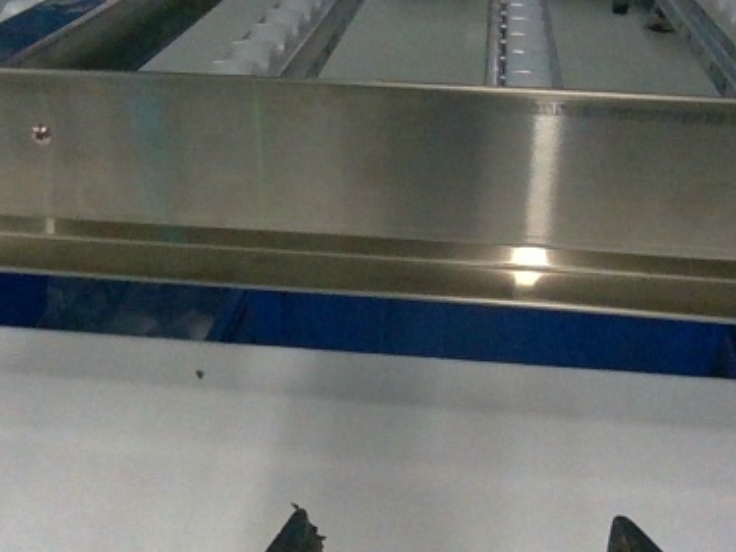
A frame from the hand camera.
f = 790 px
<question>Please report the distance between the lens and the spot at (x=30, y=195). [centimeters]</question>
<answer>The camera is 36.4 centimeters from the spot at (x=30, y=195).</answer>
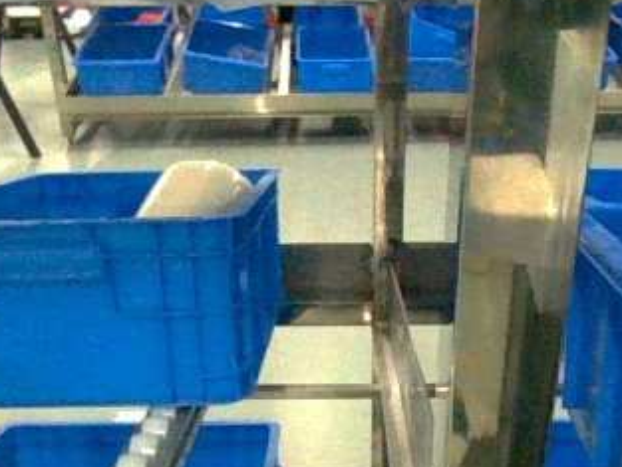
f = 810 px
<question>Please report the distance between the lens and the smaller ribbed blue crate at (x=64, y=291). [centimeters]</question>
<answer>The camera is 66.2 centimeters from the smaller ribbed blue crate at (x=64, y=291).</answer>
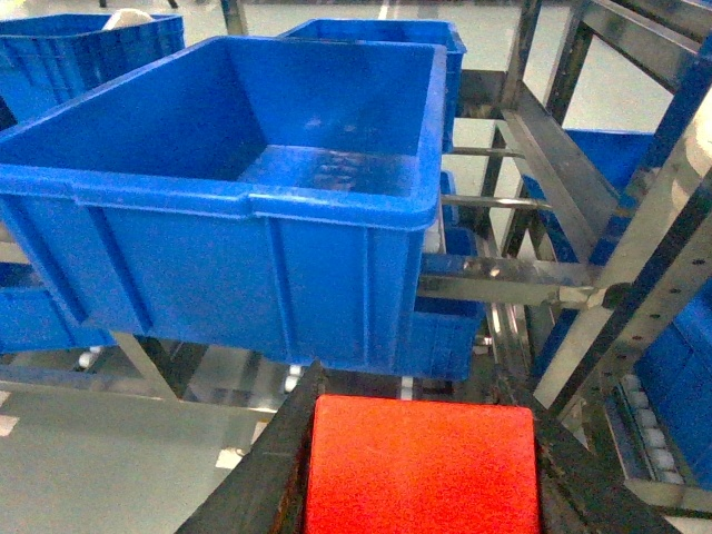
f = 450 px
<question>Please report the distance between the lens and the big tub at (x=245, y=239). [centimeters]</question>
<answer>The camera is 30.2 centimeters from the big tub at (x=245, y=239).</answer>
